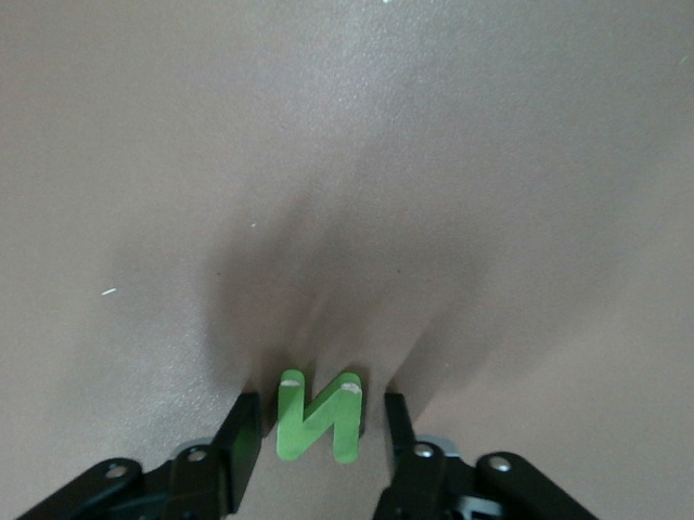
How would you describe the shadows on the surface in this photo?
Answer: The shadows are soft and blurry, spreading out over the surface.
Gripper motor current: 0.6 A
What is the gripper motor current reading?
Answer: 0.6 A
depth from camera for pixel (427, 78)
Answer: about 0.134 m
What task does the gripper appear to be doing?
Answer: It appears to be picking up or setting down a green letter-shaped piece.
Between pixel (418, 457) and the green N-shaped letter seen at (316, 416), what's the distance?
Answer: about 0.049 m
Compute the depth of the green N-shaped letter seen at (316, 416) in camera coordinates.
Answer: about 0.150 m
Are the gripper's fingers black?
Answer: Yes, the gripper's fingers are black.
